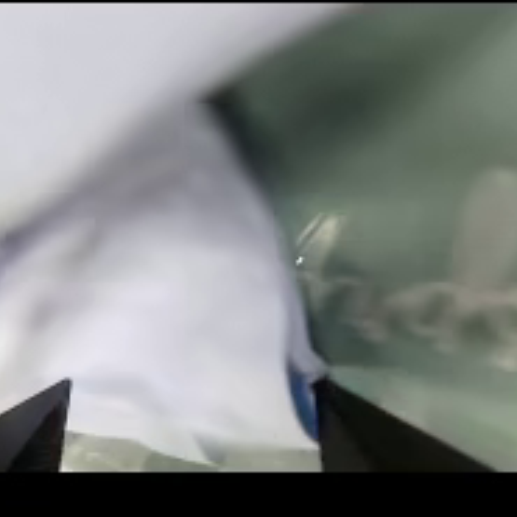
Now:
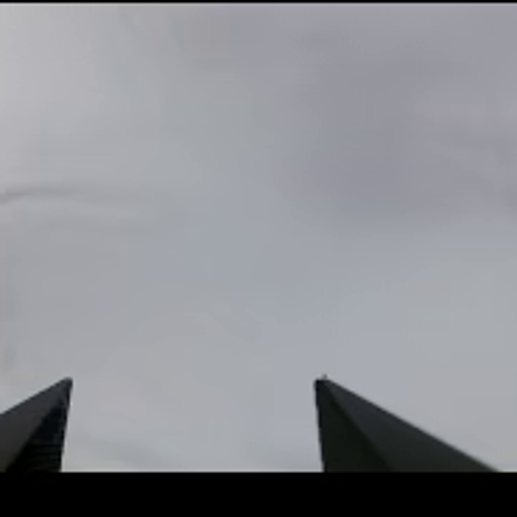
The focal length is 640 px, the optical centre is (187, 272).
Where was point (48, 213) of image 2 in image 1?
out of view
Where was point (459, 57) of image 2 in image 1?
out of view
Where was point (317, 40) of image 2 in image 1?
out of view
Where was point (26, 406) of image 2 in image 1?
on the gripper
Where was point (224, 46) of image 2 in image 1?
out of view
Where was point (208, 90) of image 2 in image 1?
out of view
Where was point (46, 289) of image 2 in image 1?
out of view
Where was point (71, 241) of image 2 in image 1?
out of view
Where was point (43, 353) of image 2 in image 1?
out of view
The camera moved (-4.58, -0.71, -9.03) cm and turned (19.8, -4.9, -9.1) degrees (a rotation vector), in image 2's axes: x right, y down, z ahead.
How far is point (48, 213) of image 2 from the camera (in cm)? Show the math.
In image 1: out of view, so can't triangulate
Estimated depth ≈ 35.4 cm
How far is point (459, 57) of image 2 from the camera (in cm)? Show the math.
In image 1: out of view, so can't triangulate
Estimated depth ≈ 19.6 cm
